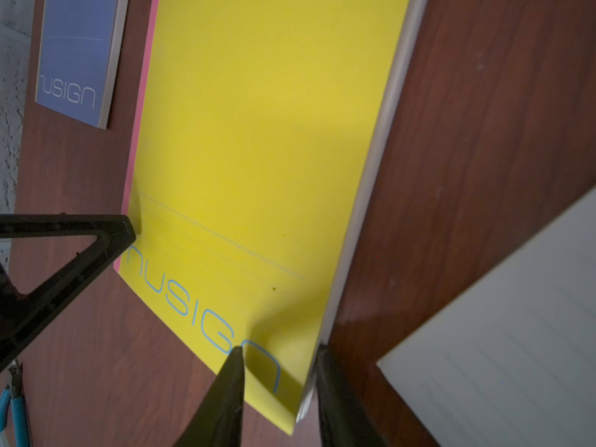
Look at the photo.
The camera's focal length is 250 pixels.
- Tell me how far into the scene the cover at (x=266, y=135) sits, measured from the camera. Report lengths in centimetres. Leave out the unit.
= 9.6
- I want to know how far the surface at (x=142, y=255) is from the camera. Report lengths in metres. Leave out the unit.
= 0.146
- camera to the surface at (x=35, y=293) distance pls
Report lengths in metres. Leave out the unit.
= 0.121
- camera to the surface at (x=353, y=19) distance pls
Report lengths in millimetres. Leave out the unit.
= 81
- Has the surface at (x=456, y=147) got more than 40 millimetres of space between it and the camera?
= yep
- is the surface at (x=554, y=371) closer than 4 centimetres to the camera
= nope
